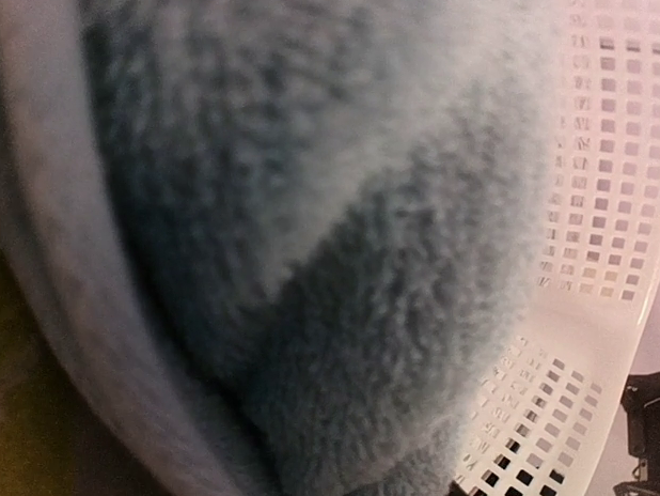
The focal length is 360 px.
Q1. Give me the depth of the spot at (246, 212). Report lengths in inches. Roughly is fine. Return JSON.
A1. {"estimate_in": 2}

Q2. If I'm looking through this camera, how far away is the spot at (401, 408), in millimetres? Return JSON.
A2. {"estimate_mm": 54}

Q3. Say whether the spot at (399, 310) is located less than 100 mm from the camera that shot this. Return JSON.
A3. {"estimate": true}

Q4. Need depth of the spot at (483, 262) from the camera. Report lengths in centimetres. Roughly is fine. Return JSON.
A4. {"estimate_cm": 6}

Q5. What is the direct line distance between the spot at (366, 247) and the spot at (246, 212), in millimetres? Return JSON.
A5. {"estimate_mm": 18}

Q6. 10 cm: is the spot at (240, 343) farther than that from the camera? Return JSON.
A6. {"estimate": false}

